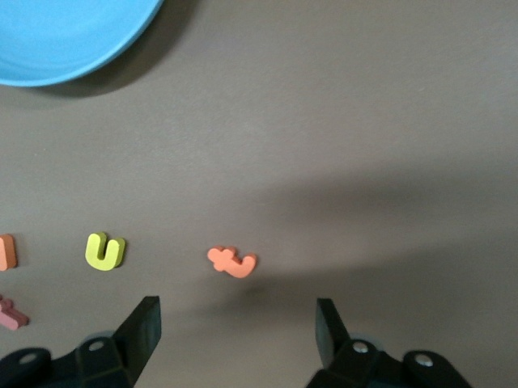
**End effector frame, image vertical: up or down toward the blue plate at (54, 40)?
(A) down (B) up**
(B) up

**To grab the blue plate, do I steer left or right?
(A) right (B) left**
(B) left

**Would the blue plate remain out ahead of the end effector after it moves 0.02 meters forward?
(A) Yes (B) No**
(A) Yes

